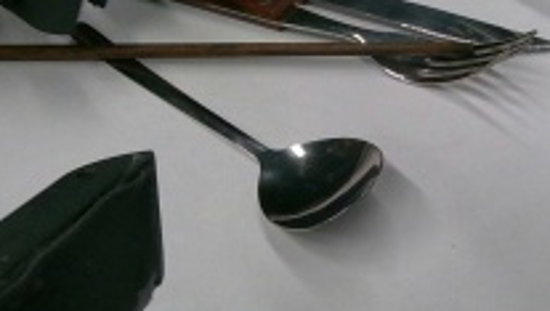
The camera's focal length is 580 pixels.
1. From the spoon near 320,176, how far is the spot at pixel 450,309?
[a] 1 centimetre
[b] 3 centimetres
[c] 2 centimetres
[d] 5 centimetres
d
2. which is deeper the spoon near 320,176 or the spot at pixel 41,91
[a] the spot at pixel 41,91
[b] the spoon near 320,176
a
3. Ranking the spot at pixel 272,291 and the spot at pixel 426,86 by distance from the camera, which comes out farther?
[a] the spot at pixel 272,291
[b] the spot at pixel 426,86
b
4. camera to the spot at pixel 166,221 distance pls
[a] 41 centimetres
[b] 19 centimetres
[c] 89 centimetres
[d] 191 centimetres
b
